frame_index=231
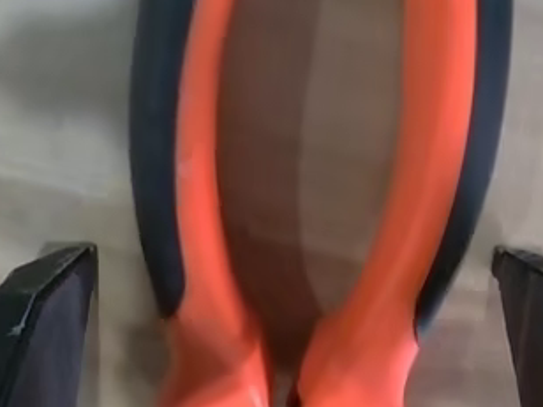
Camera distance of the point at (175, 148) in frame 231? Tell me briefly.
Somewhere near 4.2 inches.
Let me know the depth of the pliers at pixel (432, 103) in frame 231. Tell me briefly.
That's 4.1 inches.
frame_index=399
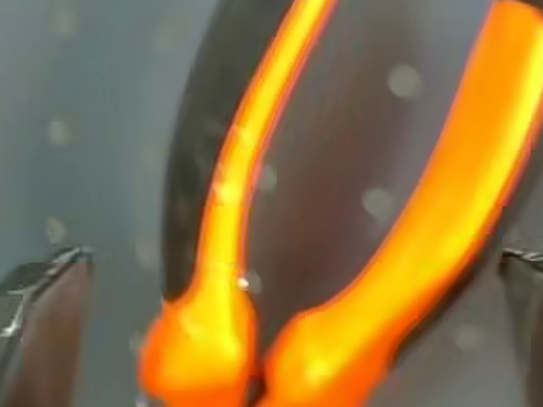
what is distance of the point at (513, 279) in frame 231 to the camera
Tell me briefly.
The camera is 4.7 inches from the point at (513, 279) in frame 231.
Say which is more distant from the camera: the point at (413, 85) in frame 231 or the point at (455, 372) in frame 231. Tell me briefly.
It would be the point at (455, 372) in frame 231.
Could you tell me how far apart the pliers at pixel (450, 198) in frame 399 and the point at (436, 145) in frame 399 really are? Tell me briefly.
Best guess: 1.1 inches.
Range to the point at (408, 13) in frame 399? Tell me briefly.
It's 5.5 inches away.
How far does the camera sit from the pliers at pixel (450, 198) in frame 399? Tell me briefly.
It's 4.6 inches away.
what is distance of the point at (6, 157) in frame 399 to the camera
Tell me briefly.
The point at (6, 157) in frame 399 sits about 6.7 inches away.
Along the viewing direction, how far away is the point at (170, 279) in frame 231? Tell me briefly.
Around 4.3 inches.
